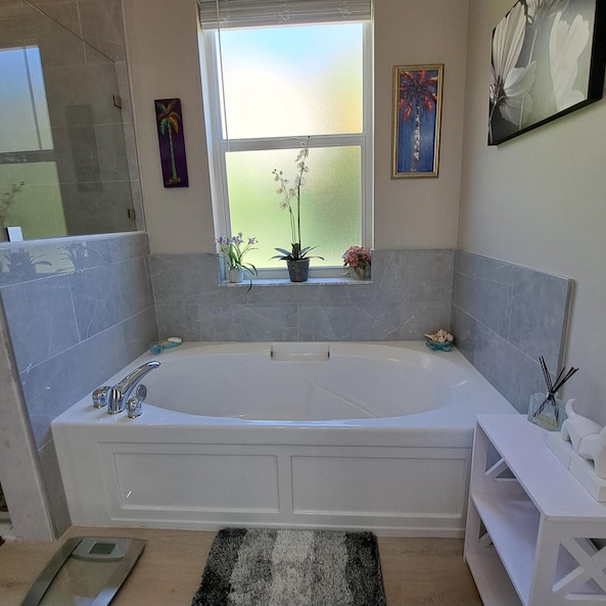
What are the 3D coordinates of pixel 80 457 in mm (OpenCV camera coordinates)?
(-910, 630, 1492)

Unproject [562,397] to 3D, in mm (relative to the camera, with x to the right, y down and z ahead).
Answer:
(821, 297, 1142)

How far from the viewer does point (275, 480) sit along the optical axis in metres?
1.45

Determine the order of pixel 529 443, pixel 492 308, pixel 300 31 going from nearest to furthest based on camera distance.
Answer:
1. pixel 529 443
2. pixel 492 308
3. pixel 300 31

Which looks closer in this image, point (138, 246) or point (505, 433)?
point (505, 433)

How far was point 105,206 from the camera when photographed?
6.81 ft

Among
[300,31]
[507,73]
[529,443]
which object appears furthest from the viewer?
[300,31]

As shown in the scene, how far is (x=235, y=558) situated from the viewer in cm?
137

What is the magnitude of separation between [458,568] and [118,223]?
7.55ft

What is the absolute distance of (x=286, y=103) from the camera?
7.11ft

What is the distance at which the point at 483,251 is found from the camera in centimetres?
173

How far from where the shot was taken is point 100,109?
2.05m

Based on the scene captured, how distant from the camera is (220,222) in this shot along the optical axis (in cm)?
232

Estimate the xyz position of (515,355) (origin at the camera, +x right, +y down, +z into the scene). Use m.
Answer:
(0.84, 0.21, 1.42)

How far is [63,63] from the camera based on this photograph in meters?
1.94

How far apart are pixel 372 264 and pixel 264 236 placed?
724mm

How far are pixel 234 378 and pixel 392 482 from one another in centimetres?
110

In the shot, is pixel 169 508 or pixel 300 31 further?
pixel 300 31

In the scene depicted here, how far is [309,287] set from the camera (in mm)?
2188

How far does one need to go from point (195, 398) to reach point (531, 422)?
168 centimetres

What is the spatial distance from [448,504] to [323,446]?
0.54m

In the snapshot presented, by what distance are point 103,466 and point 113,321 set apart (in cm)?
72

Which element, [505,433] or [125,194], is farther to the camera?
[125,194]
